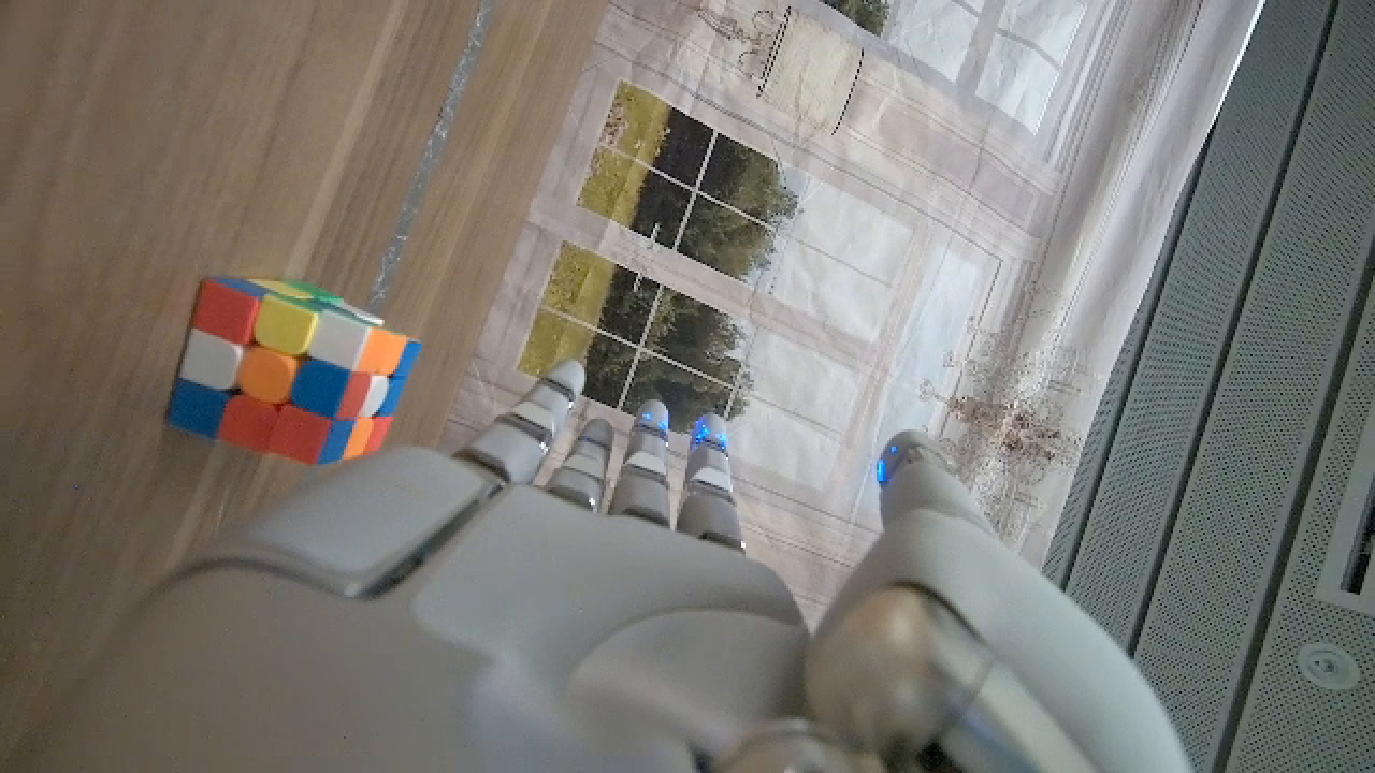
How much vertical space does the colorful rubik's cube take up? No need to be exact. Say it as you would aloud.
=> two inches
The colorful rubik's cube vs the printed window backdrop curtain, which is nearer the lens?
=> the colorful rubik's cube
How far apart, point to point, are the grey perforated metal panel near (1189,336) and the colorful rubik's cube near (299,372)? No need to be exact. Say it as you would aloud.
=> seventy-three inches
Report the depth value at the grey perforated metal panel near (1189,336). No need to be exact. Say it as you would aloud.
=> fifty-one inches
